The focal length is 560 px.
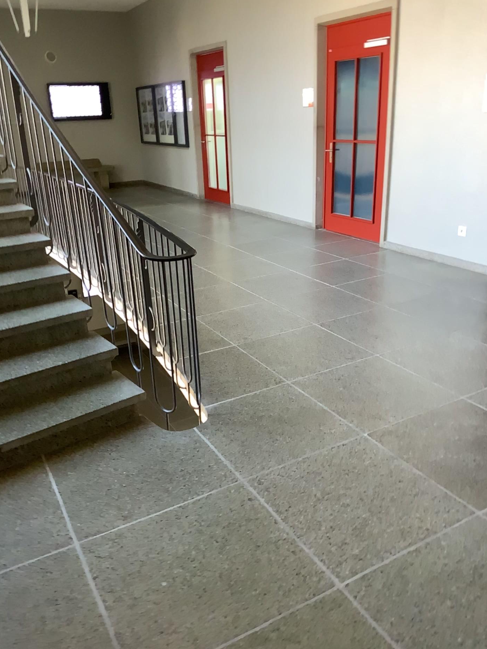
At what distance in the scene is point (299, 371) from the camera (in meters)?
3.43

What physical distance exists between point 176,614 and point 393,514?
36.3 inches

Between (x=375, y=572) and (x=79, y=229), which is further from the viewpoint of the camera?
(x=79, y=229)

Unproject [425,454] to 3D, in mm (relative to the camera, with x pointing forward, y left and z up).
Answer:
(2568, -836, -601)

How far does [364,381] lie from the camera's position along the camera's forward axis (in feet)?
10.7

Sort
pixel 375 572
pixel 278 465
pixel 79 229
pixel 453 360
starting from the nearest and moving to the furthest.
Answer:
pixel 375 572 < pixel 278 465 < pixel 79 229 < pixel 453 360

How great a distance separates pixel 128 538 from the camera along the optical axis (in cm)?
212

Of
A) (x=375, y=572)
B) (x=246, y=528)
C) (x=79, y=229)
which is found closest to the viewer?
(x=375, y=572)

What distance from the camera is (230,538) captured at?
211 centimetres

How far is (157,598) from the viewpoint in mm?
1854

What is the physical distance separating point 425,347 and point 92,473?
7.47 ft

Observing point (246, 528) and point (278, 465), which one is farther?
point (278, 465)

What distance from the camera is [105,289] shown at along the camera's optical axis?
3.10m

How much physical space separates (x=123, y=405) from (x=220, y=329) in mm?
1346

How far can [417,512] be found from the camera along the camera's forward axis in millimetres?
2211

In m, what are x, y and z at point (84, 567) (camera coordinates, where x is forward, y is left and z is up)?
(1.99, 0.57, -0.87)

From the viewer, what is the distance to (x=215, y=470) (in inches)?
99.4

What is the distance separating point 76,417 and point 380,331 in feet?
7.25

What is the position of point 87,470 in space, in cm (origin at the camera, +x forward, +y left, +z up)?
(254, 71, -67)

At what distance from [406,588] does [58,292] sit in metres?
2.55

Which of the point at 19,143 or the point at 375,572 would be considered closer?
the point at 375,572

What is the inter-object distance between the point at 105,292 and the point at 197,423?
892 millimetres

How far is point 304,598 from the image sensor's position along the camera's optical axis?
1.83 meters
